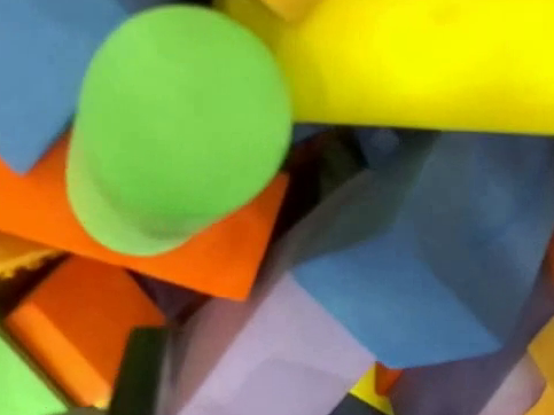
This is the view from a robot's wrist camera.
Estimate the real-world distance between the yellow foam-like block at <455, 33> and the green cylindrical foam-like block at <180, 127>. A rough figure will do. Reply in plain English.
The straight-line distance between the yellow foam-like block at <455, 33> and the green cylindrical foam-like block at <180, 127> is 6 cm.

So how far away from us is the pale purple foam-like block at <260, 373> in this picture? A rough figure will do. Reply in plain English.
Looking through the camera, the pale purple foam-like block at <260, 373> is about 23 cm away.

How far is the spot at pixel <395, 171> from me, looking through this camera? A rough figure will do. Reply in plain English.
The range from the camera to the spot at pixel <395, 171> is 20 cm.

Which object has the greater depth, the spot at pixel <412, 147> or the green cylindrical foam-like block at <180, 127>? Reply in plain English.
Seen from the camera, of the spot at pixel <412, 147> and the green cylindrical foam-like block at <180, 127> the further one is the spot at pixel <412, 147>.

